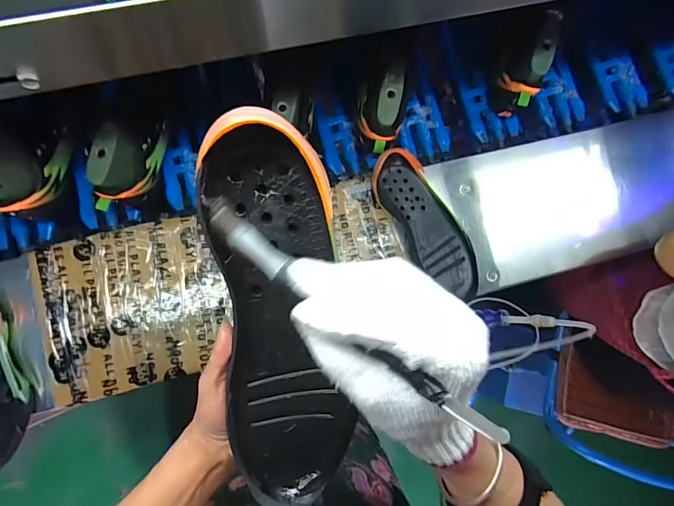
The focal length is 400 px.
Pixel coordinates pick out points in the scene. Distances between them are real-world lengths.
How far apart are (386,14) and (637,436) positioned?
3.411 feet

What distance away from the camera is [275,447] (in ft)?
1.049

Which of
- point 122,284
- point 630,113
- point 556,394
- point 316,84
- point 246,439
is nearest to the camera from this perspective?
point 246,439

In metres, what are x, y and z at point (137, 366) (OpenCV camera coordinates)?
(-0.301, 0.171, 0.594)

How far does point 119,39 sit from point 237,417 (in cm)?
63.8

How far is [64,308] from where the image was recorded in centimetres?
59.4

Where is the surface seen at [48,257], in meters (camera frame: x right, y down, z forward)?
(-0.439, 0.007, 0.601)

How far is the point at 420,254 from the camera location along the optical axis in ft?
2.169

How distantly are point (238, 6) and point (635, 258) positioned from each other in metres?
0.896

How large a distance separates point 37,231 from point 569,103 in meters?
0.977

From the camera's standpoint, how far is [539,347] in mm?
574

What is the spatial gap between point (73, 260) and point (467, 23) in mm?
818

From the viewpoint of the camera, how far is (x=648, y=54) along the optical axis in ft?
2.939

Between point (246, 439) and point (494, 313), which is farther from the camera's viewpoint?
point (494, 313)

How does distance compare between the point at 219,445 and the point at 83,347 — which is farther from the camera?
the point at 83,347

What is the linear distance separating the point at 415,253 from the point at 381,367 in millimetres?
459

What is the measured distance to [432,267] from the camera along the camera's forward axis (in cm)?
66.1

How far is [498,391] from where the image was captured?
1.136 m

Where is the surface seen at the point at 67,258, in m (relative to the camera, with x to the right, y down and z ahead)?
(-0.412, 0.009, 0.605)

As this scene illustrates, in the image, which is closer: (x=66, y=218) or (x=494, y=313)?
(x=494, y=313)

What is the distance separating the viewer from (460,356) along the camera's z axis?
20.5 cm

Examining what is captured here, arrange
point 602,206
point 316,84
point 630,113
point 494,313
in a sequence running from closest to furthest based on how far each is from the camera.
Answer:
point 494,313
point 316,84
point 630,113
point 602,206

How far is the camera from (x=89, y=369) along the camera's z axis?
1.919 ft
